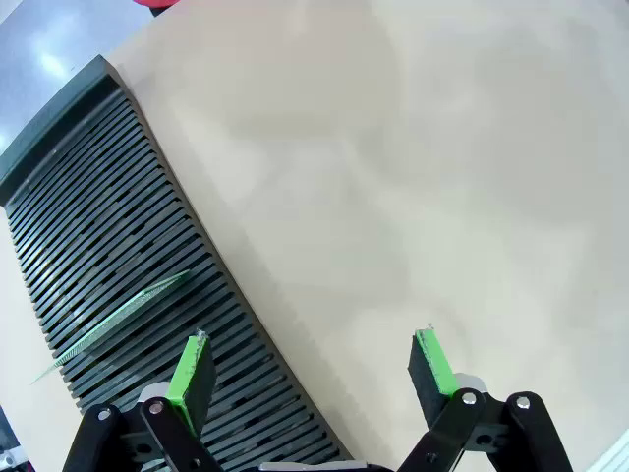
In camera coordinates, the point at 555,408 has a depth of 0.212 m.
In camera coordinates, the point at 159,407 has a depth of 0.088 m.
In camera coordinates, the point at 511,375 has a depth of 0.221 m.
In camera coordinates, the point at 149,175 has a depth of 0.244 m.
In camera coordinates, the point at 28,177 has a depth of 0.256 m.
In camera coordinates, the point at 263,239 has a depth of 0.251 m.
